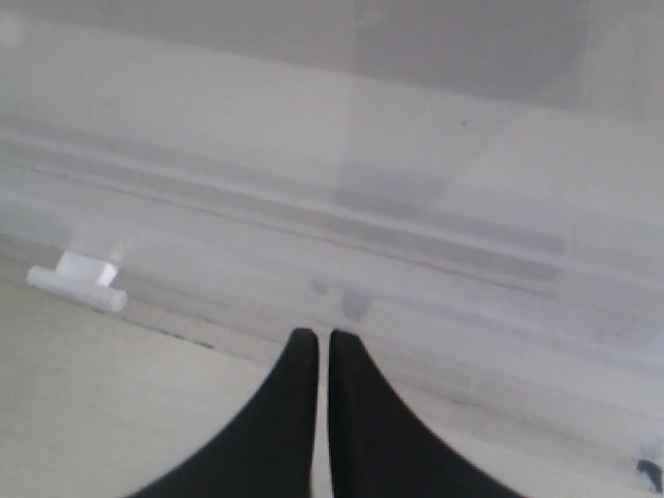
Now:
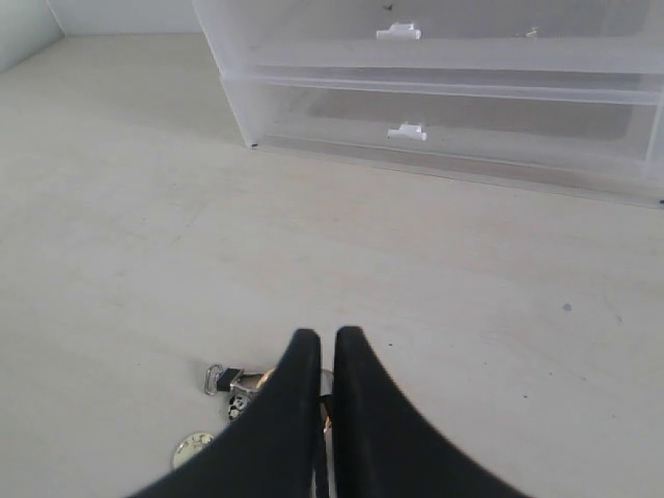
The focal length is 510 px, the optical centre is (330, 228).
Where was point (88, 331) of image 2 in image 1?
out of view
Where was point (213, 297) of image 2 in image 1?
out of view
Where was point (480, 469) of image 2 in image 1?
on the gripper
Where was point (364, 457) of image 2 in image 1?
on the gripper
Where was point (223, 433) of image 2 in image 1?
on the gripper
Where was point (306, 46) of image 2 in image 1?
out of view
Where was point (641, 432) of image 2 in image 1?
out of view
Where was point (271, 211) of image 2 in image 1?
out of view
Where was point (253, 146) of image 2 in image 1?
out of view
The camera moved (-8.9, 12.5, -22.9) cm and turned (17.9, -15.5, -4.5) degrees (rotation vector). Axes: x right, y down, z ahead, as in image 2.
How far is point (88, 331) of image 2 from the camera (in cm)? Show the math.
Match in image 1: out of view, so can't triangulate
Estimated depth ≈ 35.7 cm
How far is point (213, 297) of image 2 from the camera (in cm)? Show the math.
Match in image 1: out of view, so can't triangulate
Estimated depth ≈ 35.2 cm
